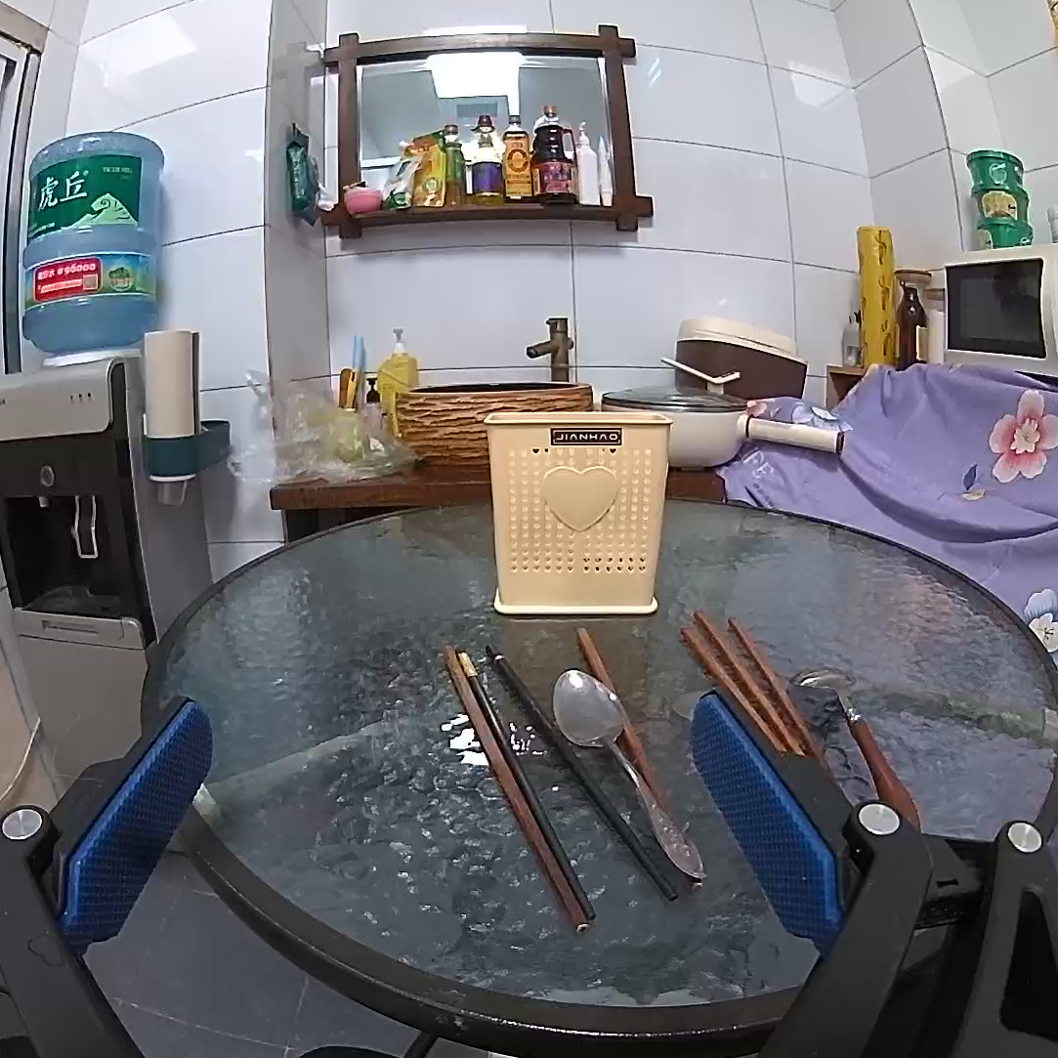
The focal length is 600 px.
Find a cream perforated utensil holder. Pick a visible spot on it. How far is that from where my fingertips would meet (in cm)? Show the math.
Where the fingertips would meet: at (452, 681), depth ≈ 13.1 cm
Cream perforated utensil holder: at (576, 482), depth ≈ 44.6 cm
Forward = object depth - fingertip depth = 44.6 - 13.1 = 31.5 cm
Right of the fingertips ≈ 9.3 cm
Down from the fingertips ≈ -6.7 cm
Total distance = √(forward² + right² + down²) = √(31.5² + 9.3² + (-6.7)²) = 33.5 cm
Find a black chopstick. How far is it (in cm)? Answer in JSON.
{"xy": [641, 852], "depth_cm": 22.3}
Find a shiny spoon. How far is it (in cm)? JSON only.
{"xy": [587, 706], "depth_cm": 31.6}
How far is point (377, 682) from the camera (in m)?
0.390
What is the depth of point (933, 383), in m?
0.900
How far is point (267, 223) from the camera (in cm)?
96.9
